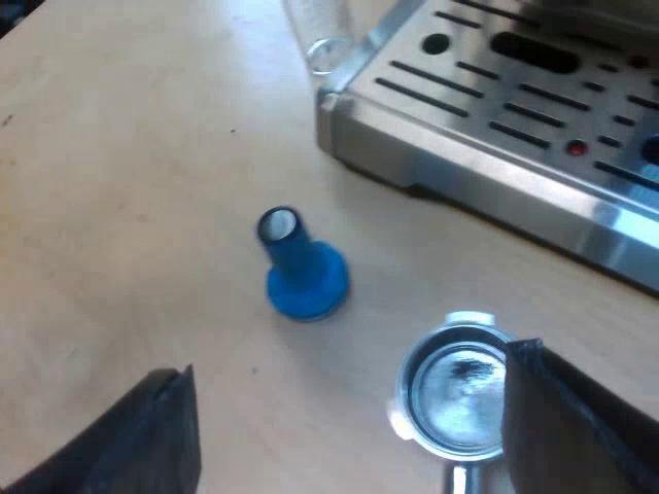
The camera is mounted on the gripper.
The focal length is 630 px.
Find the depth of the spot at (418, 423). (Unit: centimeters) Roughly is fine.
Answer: 27
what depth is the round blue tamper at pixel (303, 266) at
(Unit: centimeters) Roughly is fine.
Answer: 35
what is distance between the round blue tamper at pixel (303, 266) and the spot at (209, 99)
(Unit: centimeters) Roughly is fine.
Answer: 21
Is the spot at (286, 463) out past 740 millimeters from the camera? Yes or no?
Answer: No.
